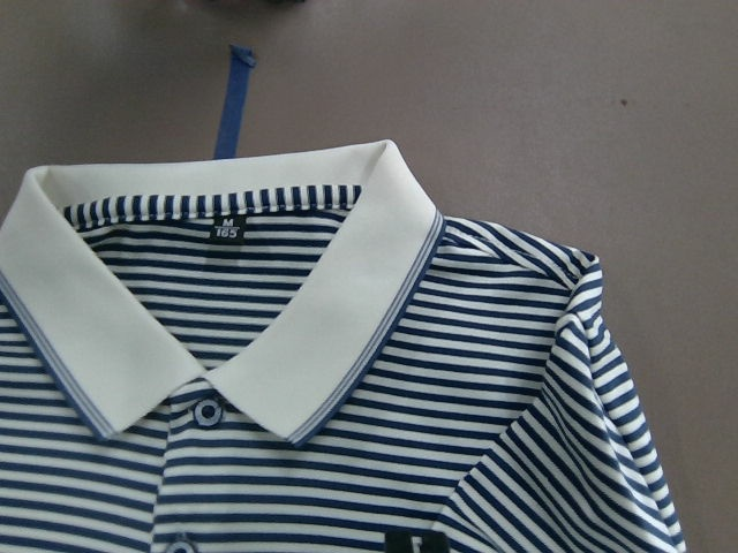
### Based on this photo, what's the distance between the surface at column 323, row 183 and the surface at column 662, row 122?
About 6.4 inches

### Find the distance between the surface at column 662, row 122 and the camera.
About 9.9 inches

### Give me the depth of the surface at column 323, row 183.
About 9.2 inches

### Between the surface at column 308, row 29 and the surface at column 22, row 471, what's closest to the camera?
The surface at column 22, row 471

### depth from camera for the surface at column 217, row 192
About 9.1 inches

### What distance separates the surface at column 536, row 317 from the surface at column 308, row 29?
About 7.2 inches

